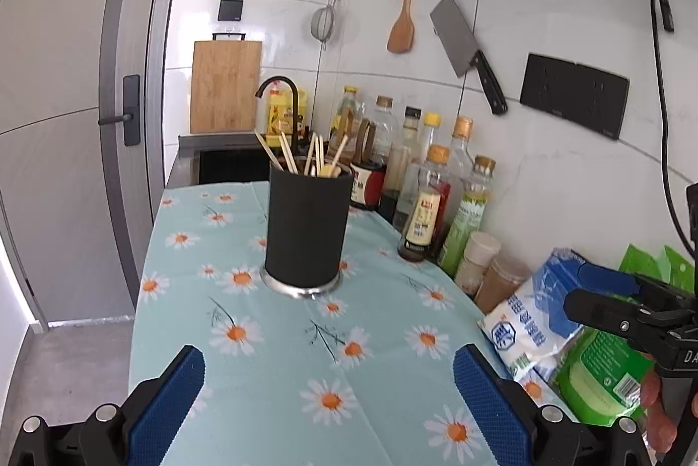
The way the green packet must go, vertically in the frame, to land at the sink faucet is up.
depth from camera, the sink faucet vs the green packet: farther
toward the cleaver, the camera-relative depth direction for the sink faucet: closer
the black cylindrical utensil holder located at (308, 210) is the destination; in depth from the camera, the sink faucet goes closer
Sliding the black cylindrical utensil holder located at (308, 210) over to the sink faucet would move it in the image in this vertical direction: up.
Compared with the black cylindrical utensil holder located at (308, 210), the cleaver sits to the right in the photo.
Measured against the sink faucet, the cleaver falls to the right in the image.
